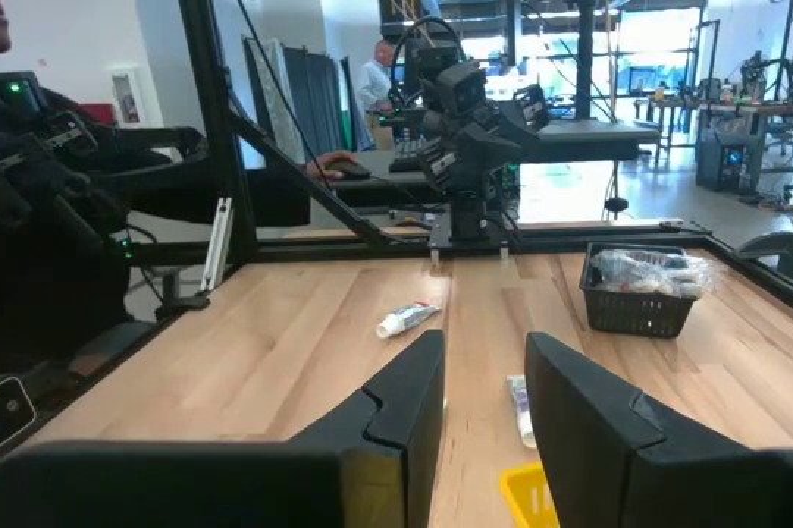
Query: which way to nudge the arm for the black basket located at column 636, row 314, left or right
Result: Right.
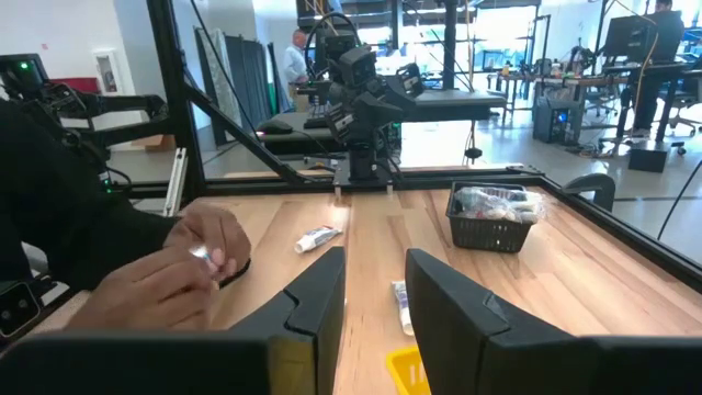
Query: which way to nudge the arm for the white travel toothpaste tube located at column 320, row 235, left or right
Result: Left.
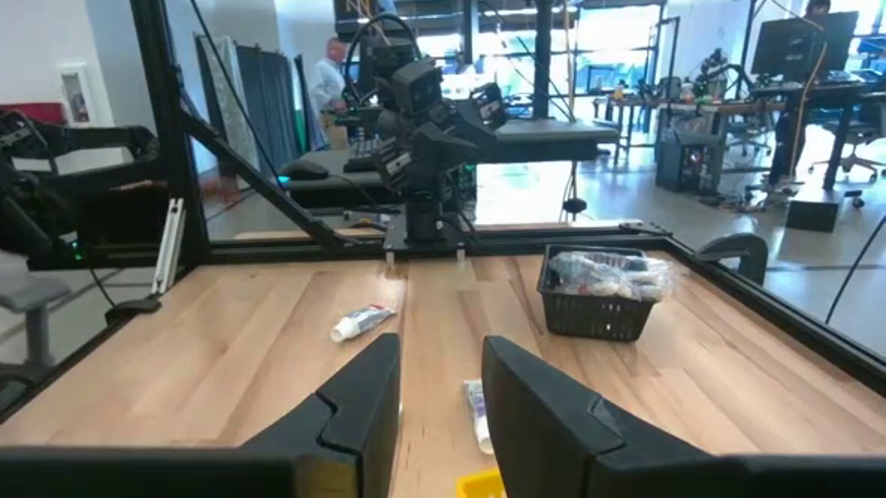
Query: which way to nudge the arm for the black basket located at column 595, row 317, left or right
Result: Right.
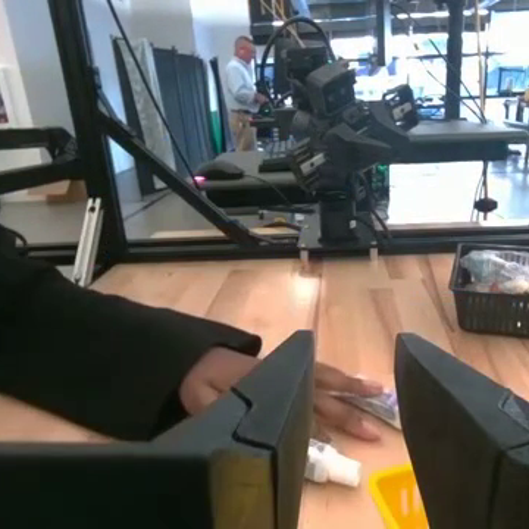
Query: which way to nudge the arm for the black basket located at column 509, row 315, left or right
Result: Right.
